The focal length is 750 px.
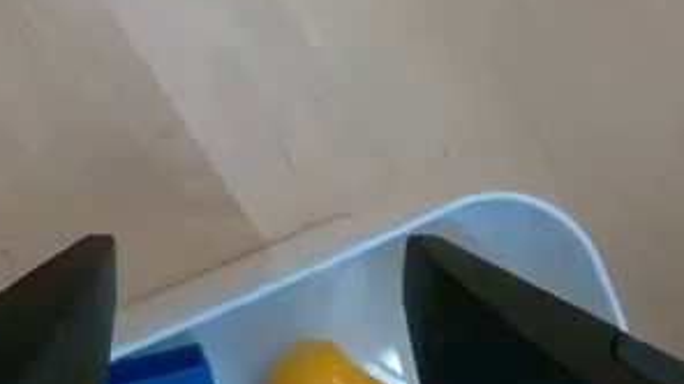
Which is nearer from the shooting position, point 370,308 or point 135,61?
point 135,61

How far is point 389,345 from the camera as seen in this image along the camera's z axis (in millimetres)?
244

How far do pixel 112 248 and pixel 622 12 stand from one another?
0.717 feet

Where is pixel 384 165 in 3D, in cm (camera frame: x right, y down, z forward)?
(1.2, -0.9, 24.5)

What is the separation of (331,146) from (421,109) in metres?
0.032

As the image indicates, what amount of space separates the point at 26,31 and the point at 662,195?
212mm

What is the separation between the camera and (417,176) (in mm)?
248

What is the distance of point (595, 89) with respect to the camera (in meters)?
0.264

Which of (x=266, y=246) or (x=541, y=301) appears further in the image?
(x=266, y=246)

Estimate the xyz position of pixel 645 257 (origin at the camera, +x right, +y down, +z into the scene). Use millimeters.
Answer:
(96, 21, 269)

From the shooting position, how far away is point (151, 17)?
0.732ft

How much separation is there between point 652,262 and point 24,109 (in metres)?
0.208

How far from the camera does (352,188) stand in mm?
242

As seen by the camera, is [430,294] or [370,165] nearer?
[430,294]

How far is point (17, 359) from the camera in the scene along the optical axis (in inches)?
2.52

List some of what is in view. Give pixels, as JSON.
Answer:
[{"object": "white tray", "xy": [486, 246]}]

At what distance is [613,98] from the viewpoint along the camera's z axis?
10.48 inches

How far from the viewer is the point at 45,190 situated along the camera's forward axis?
0.706 ft
